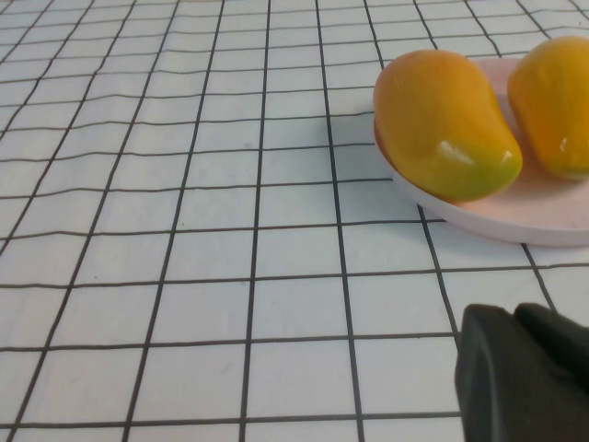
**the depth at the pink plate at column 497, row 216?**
approximately 12.4 inches

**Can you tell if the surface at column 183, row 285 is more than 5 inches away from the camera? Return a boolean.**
true

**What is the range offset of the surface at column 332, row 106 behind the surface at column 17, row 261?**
approximately 3.9 inches

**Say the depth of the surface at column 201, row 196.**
approximately 14.0 inches

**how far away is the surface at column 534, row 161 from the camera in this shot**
approximately 13.7 inches

